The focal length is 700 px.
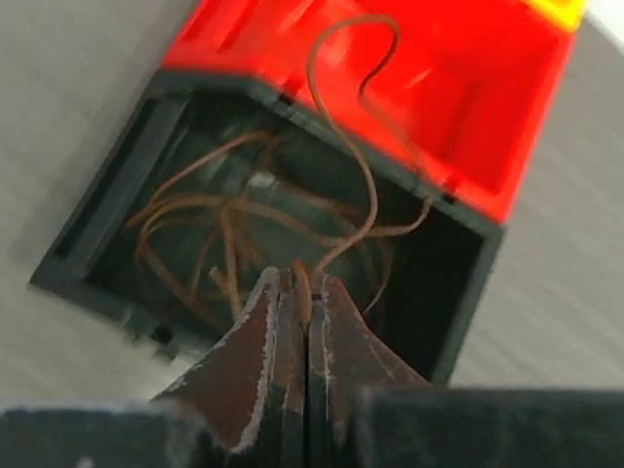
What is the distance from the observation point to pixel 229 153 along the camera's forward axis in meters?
0.35

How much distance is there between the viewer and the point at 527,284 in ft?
1.39

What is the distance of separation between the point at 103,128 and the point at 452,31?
0.20 meters

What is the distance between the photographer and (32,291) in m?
0.33

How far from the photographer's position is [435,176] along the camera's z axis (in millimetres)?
323

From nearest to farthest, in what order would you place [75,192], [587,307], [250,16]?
[75,192], [250,16], [587,307]

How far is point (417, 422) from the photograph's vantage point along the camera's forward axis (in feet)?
0.11

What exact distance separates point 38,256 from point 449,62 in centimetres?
25.9

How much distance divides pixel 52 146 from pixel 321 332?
268 millimetres

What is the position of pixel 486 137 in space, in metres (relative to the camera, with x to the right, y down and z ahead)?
(0.096, -0.053, 0.382)

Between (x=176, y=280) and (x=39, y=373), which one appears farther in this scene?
(x=176, y=280)

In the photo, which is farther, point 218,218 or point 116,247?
point 218,218

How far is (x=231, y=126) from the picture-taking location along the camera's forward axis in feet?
1.08

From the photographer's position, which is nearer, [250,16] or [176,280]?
[176,280]

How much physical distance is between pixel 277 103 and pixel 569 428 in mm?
275

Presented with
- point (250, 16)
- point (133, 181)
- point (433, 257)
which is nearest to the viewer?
point (133, 181)

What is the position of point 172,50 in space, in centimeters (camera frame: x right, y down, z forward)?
(-6.7, -8.9, 33.5)

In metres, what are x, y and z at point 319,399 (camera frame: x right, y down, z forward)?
(0.001, 0.020, 0.086)

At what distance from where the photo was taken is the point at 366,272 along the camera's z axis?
0.38m

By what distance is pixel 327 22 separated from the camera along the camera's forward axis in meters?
0.40

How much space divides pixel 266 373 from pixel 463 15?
33.3 cm

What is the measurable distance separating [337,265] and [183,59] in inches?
5.28

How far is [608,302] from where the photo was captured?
0.44 meters
